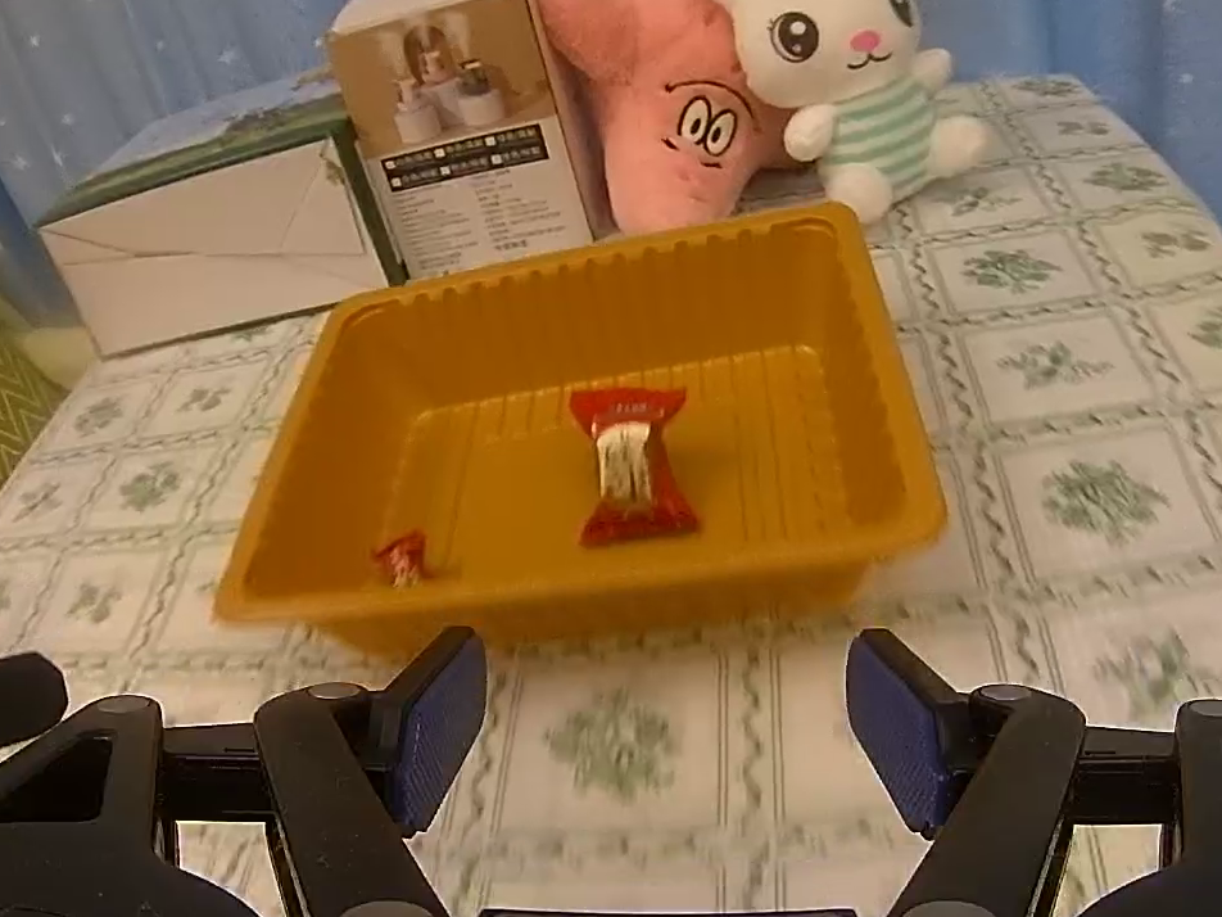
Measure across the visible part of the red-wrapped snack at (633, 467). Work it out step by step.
Actual size ≈ 6.4 cm
Edges: (626, 387), (639, 536)
Size in pixels = √((639 - 626)² + (536 - 387)²) = 150 px
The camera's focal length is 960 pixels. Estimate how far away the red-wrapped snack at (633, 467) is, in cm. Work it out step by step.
Distance from the camera = focal length · actual size / size in pixels = 960 · 6.4 / 150 = 41.0 cm
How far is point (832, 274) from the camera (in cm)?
43.8
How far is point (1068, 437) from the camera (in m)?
0.399
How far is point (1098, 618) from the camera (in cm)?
32.7
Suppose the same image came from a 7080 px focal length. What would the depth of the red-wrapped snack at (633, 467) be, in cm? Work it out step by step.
Distance from the camera = focal length · actual size / size in pixels = 7080 · 6.4 / 150 = 302.1 cm
